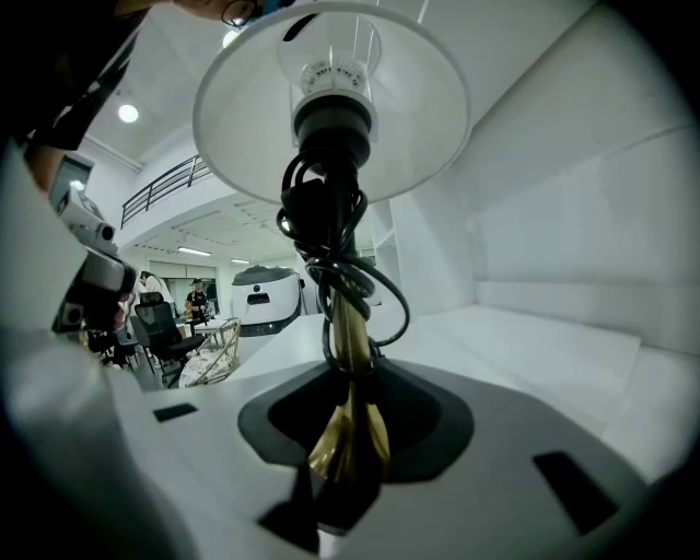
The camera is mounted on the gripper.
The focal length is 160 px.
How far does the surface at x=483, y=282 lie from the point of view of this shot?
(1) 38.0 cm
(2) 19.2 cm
1
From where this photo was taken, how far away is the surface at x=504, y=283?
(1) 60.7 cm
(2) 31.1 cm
2
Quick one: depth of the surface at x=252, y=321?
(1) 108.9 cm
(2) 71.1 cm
1
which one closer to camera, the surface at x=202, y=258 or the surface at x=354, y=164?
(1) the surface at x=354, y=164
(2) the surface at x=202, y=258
1
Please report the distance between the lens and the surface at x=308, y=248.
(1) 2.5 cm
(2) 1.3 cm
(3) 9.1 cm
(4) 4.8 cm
3
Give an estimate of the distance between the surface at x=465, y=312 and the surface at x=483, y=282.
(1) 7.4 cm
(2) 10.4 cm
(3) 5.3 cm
2
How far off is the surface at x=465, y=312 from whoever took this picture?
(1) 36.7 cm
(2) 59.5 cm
1
